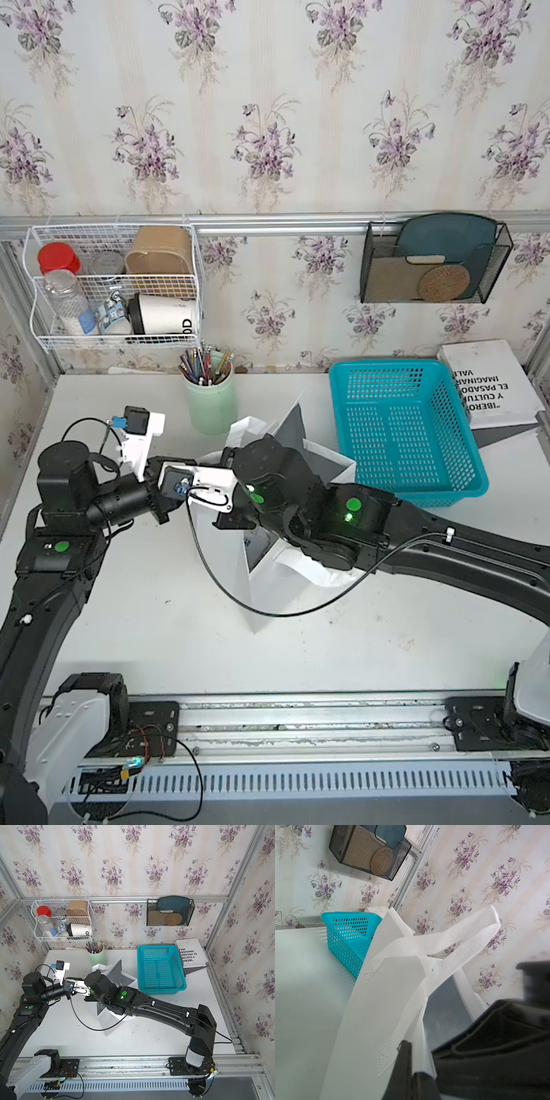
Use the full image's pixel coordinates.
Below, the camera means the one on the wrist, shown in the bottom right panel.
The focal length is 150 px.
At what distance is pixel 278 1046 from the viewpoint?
0.286 meters

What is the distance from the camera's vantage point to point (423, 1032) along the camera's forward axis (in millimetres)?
93

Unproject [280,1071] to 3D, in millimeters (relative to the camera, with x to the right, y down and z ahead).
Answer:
(-227, 174, 266)

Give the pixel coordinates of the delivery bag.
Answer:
[376,991]

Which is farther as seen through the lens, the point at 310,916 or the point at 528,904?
the point at 528,904

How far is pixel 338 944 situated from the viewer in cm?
46.2

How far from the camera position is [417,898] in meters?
0.878

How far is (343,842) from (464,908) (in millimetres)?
580

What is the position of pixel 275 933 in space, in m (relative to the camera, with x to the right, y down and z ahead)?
(-0.402, -0.081, 0.453)

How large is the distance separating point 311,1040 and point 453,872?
834 millimetres

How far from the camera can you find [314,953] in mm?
476

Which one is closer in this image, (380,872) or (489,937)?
(489,937)

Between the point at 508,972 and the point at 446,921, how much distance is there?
1.284 ft

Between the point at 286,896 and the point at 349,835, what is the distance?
0.867 feet

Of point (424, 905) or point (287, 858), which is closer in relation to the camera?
point (287, 858)

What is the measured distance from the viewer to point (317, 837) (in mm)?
444

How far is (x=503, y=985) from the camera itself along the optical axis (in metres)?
0.782

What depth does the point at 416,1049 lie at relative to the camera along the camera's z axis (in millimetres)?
83
